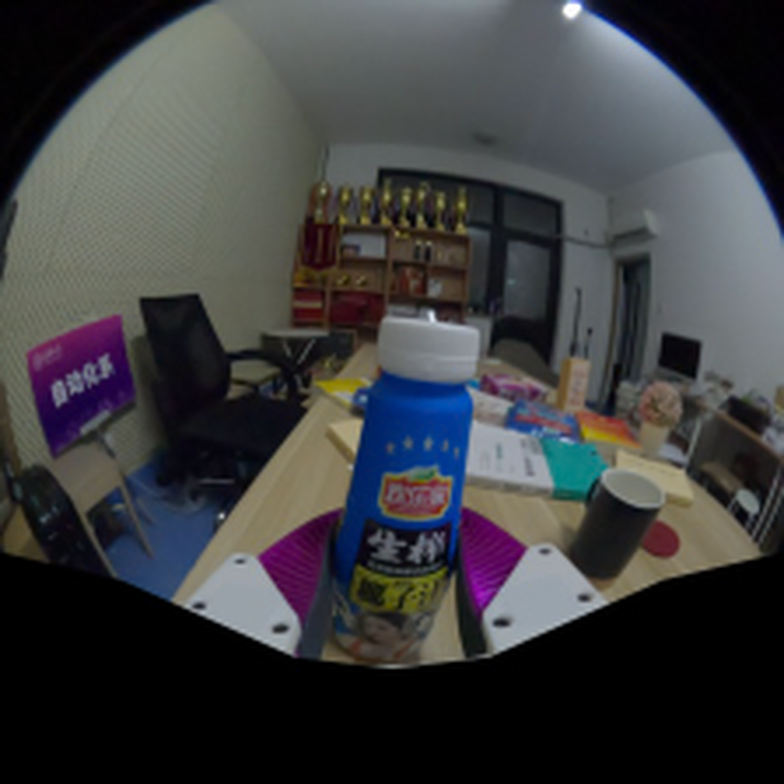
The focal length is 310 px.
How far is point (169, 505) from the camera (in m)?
1.09
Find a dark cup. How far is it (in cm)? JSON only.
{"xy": [621, 509], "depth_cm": 18.7}
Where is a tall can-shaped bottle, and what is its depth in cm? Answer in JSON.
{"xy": [397, 544], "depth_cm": 9.7}
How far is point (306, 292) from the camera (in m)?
3.09
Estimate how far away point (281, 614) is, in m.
0.06
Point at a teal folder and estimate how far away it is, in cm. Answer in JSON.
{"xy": [575, 470], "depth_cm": 41.3}
